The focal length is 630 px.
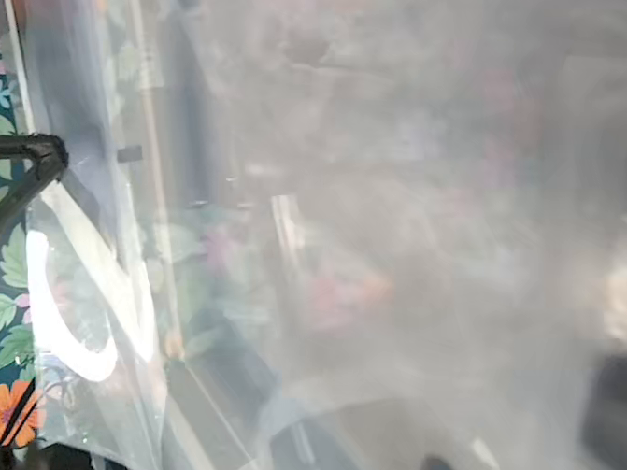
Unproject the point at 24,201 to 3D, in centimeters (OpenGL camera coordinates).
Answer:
(-14.8, 1.6, -30.5)

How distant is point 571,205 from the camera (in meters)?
0.092

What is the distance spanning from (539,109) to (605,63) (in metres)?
0.011

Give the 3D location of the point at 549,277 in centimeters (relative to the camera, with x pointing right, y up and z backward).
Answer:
(3.3, -0.5, -9.9)

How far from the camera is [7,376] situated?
2.641 ft

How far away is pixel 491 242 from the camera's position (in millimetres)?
106

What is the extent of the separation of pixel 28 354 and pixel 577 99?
854mm

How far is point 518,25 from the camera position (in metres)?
0.088

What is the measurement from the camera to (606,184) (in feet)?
0.284

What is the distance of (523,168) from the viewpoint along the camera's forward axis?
96mm

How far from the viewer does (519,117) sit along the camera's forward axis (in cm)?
9.3

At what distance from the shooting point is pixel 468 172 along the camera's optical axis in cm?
10.4

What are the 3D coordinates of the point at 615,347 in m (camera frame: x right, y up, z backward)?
(0.040, -0.013, -0.094)

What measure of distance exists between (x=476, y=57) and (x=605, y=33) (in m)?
0.020

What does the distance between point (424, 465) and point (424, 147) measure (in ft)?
0.213

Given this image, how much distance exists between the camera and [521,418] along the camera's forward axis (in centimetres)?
11.3
